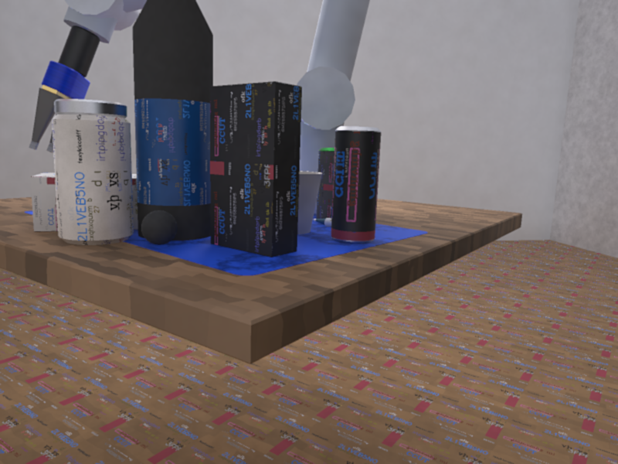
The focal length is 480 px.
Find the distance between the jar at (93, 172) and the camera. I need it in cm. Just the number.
48.5
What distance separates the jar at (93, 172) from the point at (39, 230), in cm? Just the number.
13.9
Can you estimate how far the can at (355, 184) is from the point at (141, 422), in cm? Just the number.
105.4
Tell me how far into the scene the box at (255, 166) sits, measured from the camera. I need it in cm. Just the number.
47.3
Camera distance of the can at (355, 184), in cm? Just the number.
53.9
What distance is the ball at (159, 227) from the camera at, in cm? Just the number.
49.6
